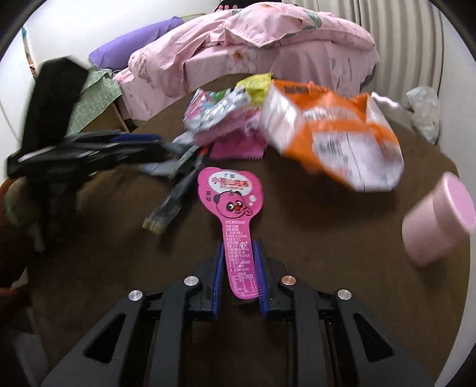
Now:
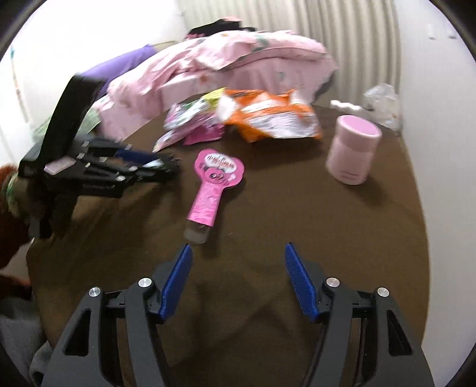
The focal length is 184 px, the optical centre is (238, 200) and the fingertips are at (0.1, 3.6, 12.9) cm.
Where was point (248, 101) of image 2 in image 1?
[308, 103]
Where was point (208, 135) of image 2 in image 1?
[245, 147]
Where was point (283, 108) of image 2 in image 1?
[358, 126]
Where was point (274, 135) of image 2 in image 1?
[348, 178]
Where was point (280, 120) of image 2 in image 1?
[353, 147]
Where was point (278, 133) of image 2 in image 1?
[352, 173]
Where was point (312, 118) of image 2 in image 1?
[398, 154]
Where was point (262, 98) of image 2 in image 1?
[327, 102]
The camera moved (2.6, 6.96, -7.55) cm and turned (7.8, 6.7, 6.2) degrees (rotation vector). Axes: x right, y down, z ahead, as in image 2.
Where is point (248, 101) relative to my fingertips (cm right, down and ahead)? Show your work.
Match in image 1: (308, 103)
Lens distortion: large, but it has little effect on this depth
Without the rotation = (308, 103) rotated by (-7.8, -6.7, -6.2) degrees = (273, 130)
Parallax in y = 130 − 101 = 29 px
Pixels from centre = 130 − 200 = -70 px
Depth = (focal length × move down − pixels from centre × move ahead) / parallax = (184 × 6.96 − (-70) × (-7.55)) / 29 = (1280.64 − 528.5) / 29 = 752.14 / 29 = 25.9 cm
Right of the camera ≈ 1.7 cm
Down from the camera ≈ -15.5 cm
From the fingertips = (right, down, depth) − fingertips = (1.7, -15.5, 25.9) − (0.1, 3.6, 12.9) = (1.6, -19.1, 13.0) cm
Between the fingers? no
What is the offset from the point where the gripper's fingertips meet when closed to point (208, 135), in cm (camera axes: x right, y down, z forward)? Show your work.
Match in image 1: (245, 147)
Lens distortion: small
Without the rotation = (245, 147) rotated by (-7.8, -6.7, -6.2) degrees = (219, 174)
Parallax in y = 174 − 135 = 39 px
Pixels from centre = 174 − 200 = -26 px
Depth = (focal length × move down − pixels from centre × move ahead) / parallax = (184 × 6.96 − (-26) × (-7.55)) / 39 = (1280.64 − 196.3) / 39 = 1084.34 / 39 = 27.8 cm
Right of the camera ≈ -4.8 cm
Down from the camera ≈ -10.2 cm
From the fingertips = (right, down, depth) − fingertips = (-4.8, -10.2, 27.8) − (0.1, 3.6, 12.9) = (-4.9, -13.8, 14.9) cm
Between the fingers? no
